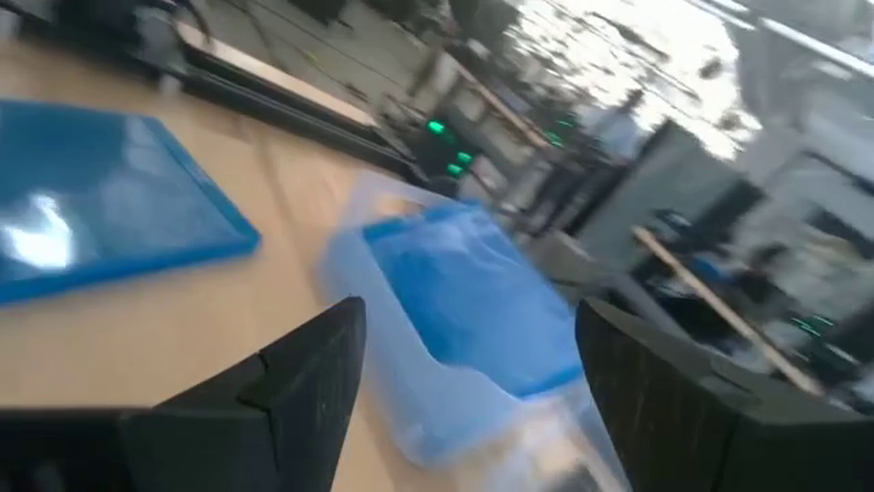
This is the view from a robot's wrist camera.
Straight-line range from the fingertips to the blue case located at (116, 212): 238 mm.
